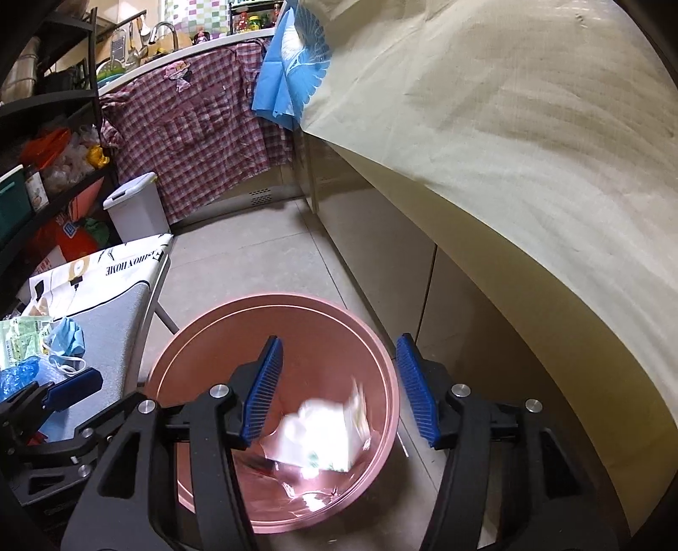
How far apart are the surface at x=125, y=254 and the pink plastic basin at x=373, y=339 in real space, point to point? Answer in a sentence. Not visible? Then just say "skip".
Taking depth into account, the surface at x=125, y=254 and the pink plastic basin at x=373, y=339 are 39.4 cm apart.
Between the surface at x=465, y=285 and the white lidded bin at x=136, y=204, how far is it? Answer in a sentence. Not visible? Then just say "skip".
In the real scene, the white lidded bin at x=136, y=204 and the surface at x=465, y=285 are separated by 102.7 cm, point to point.
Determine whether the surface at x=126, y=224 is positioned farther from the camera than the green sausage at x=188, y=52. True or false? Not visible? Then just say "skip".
skip
